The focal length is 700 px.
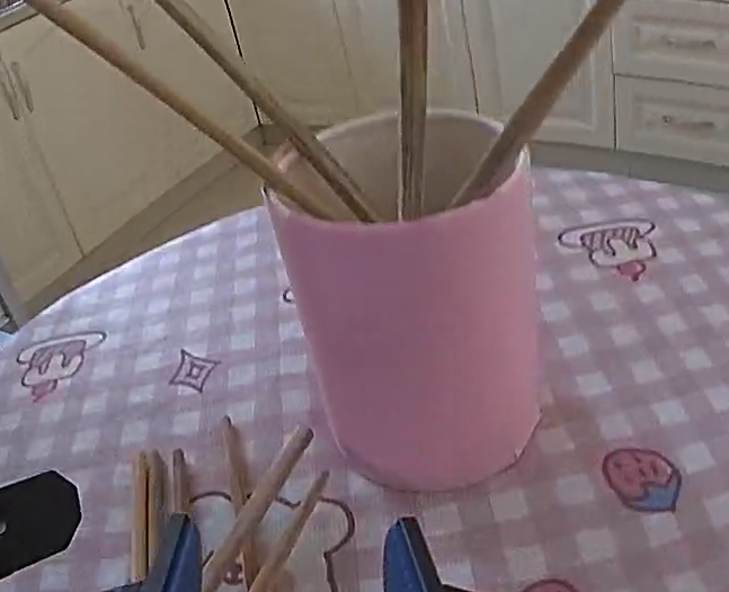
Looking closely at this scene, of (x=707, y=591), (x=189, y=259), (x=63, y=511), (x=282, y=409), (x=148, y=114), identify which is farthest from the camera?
(x=148, y=114)

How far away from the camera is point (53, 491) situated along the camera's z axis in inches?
5.14

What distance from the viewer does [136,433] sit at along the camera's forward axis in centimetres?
28.3

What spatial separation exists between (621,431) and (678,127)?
65.70 inches

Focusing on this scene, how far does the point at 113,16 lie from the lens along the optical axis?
5.626 ft

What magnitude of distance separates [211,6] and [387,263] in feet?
6.935

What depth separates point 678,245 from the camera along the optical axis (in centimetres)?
33.0

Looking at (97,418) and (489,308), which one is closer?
(489,308)

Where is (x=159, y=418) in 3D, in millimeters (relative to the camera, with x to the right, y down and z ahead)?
(-88, 52, 289)

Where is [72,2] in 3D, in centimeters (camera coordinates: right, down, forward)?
(-73.4, -78.6, 159.0)

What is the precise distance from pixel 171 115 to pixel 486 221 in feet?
6.471

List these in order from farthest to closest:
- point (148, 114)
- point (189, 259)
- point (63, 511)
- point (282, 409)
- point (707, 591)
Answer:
1. point (148, 114)
2. point (189, 259)
3. point (282, 409)
4. point (707, 591)
5. point (63, 511)

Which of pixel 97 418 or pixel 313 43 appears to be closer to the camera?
pixel 97 418

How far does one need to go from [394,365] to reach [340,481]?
0.065 m

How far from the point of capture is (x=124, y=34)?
69.29 inches

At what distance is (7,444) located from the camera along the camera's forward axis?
0.290 m

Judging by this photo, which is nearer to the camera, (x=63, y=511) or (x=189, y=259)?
(x=63, y=511)

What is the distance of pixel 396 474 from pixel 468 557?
4.0 centimetres

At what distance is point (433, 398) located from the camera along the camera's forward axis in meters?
0.211

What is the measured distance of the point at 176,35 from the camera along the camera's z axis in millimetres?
1935

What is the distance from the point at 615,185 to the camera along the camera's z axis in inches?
15.25

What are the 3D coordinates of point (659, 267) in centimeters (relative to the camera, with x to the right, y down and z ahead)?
(14.4, -1.6, 31.8)

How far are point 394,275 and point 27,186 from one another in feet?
5.422
